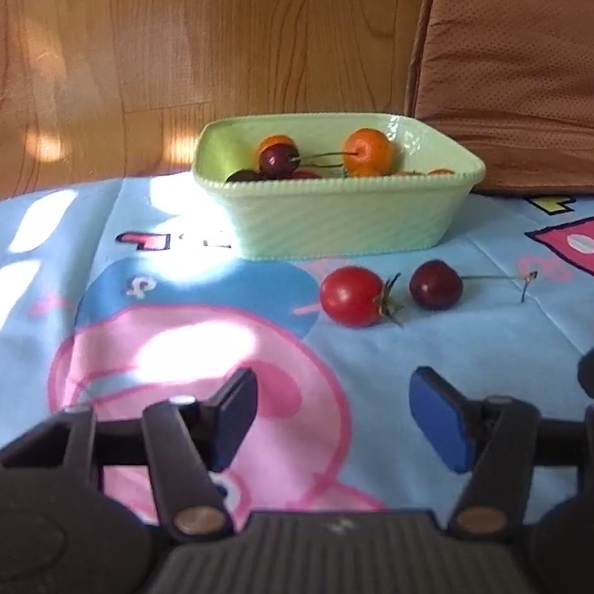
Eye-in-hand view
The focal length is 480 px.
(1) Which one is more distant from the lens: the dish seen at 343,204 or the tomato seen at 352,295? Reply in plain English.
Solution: Ranking the dish seen at 343,204 and the tomato seen at 352,295 by depth, the farther comes out as the dish.
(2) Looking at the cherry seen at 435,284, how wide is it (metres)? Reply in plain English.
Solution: The true width of the cherry seen at 435,284 is 0.026 metres.
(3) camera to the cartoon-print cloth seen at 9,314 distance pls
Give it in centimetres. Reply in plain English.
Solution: The camera is separated from the cartoon-print cloth seen at 9,314 by 21.6 centimetres.
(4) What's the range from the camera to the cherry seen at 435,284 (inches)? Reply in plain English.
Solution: The depth of the cherry seen at 435,284 is 9.2 inches.
